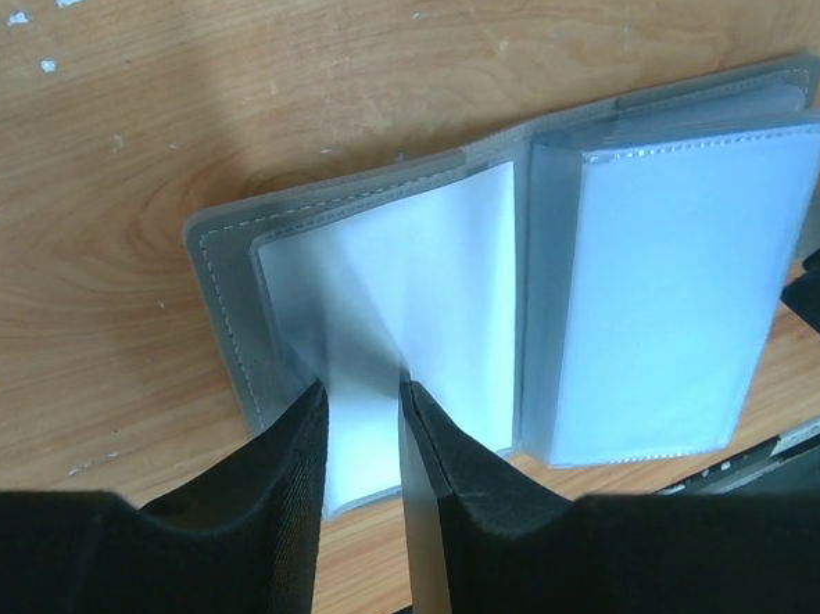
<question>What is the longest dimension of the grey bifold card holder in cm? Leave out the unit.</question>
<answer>13.4</answer>
